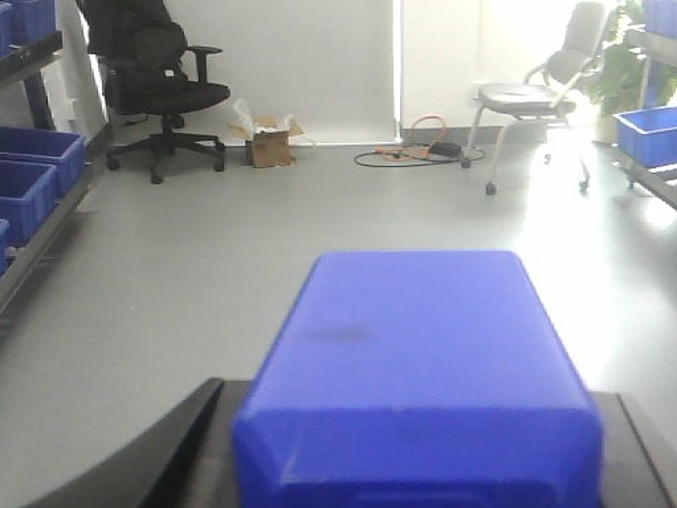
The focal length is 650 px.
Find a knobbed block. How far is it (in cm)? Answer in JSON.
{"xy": [415, 399], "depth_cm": 7.9}
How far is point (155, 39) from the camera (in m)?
3.171
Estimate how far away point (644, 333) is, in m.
2.014
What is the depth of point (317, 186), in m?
3.200
